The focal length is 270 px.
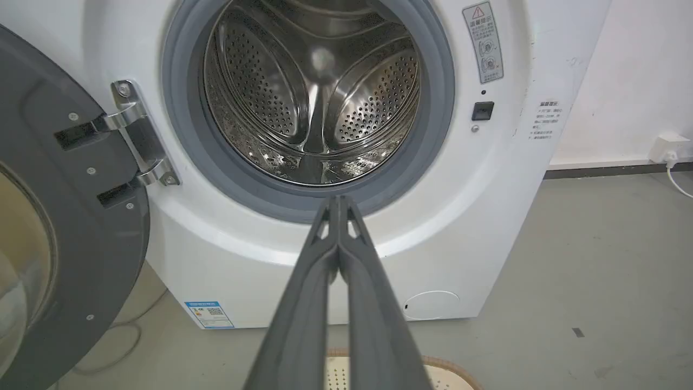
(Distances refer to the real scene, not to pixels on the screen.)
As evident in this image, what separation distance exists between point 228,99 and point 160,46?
0.13 metres

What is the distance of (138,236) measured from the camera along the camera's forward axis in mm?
329

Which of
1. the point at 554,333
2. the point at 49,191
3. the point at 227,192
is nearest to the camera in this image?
the point at 49,191

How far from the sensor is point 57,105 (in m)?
0.23

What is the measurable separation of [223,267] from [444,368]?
0.38 meters

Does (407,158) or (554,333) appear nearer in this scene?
(407,158)

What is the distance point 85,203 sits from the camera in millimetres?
276

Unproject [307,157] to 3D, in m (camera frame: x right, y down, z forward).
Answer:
(-0.066, -0.053, 0.467)

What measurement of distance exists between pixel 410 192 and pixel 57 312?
46.1cm

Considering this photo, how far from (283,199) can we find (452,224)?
26.2 centimetres

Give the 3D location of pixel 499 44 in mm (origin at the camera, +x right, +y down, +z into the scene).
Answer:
(162, -151, 272)

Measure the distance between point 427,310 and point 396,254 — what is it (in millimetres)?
196

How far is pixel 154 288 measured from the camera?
711 millimetres

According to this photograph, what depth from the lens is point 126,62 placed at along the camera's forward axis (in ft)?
0.91

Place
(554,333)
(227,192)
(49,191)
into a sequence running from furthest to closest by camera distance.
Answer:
(554,333)
(227,192)
(49,191)

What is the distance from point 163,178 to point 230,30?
21.6cm

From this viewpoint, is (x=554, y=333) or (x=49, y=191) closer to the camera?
(x=49, y=191)

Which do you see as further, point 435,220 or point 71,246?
point 435,220

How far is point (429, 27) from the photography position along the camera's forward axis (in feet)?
0.86

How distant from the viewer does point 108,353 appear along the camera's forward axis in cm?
57.5

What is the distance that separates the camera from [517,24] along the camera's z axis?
251 millimetres

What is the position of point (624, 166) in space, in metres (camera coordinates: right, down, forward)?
(1.039, -0.081, 0.936)

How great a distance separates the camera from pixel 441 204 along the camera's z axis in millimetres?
396
